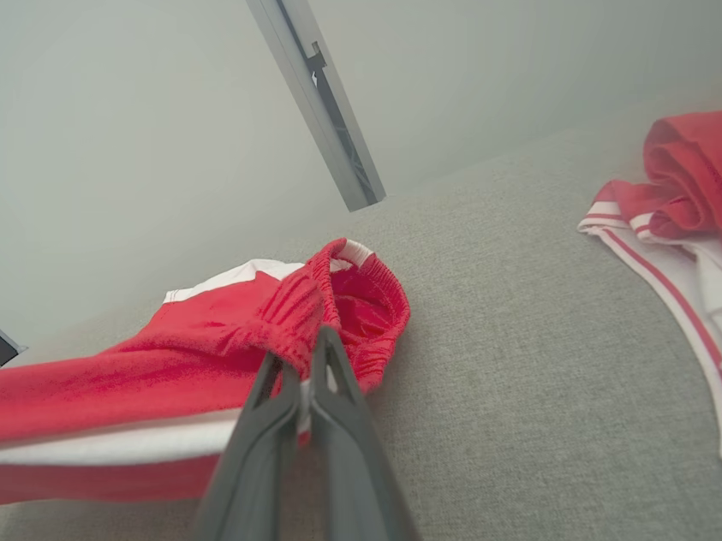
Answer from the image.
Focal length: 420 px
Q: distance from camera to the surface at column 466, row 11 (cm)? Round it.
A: 56 centimeters.
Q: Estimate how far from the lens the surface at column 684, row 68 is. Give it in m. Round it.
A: 0.59 meters.
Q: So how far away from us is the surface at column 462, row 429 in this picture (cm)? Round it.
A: 19 centimeters.
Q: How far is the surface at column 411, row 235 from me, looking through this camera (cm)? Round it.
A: 34 centimeters.
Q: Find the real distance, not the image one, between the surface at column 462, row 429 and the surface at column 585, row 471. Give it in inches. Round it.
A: 2 inches.
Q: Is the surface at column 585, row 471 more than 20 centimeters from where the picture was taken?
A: No.
